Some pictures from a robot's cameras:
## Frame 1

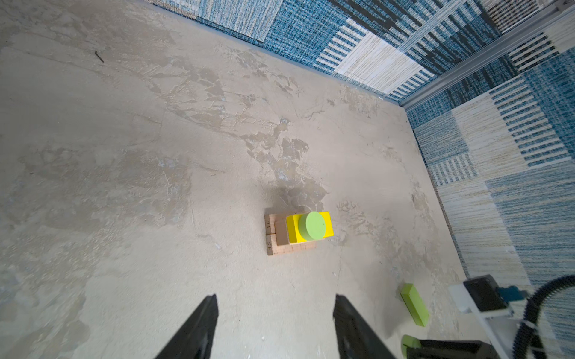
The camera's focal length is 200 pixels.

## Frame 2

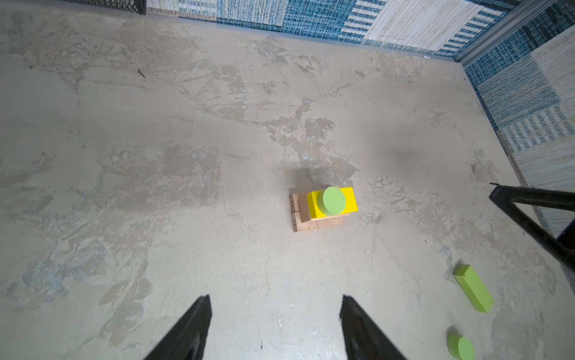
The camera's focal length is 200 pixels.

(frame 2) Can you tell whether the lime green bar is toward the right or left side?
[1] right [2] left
1
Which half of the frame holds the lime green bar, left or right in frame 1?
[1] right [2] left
1
